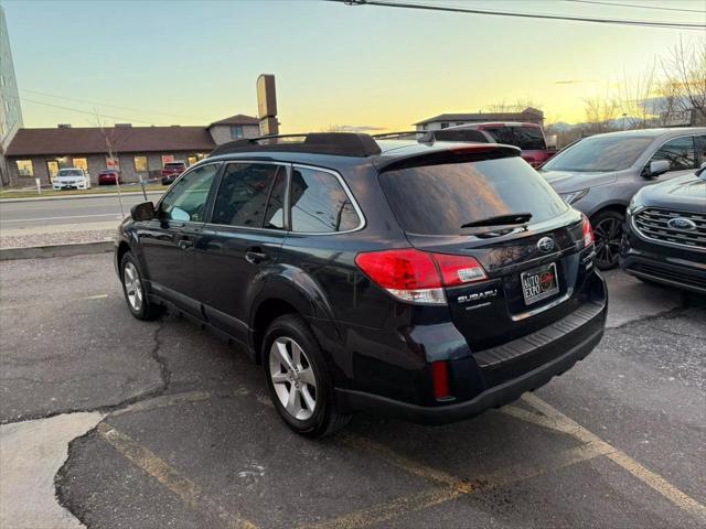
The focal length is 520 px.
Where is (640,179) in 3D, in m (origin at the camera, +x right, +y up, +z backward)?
(3.73, 1.11, -6.73)

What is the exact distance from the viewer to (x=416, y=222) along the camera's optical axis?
2.58m

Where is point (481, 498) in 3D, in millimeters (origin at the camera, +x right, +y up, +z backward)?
(647, -1181, -2611)

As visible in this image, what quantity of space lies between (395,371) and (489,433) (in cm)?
108

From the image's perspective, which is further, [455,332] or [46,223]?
[46,223]

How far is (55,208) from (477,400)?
21780 millimetres

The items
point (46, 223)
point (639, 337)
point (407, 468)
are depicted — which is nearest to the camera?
point (407, 468)

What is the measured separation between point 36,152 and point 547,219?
180 ft

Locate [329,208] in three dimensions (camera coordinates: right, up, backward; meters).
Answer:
(-0.13, 0.31, -2.88)

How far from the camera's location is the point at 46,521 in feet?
8.29

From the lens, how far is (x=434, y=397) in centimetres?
243

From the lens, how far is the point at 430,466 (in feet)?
9.48

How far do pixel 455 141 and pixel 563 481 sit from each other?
2.13m

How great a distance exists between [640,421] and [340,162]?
2.48 metres

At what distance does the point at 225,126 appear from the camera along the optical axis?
5275 cm

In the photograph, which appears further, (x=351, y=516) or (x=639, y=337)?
(x=639, y=337)

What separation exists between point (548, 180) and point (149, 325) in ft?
17.8

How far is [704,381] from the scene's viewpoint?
3773 mm

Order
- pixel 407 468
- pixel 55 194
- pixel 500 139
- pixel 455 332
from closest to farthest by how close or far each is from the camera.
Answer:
pixel 455 332, pixel 407 468, pixel 500 139, pixel 55 194

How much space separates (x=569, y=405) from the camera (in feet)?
11.5

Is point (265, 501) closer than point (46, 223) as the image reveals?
Yes

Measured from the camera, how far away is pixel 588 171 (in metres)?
7.16

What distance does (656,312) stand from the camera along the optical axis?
5246 millimetres
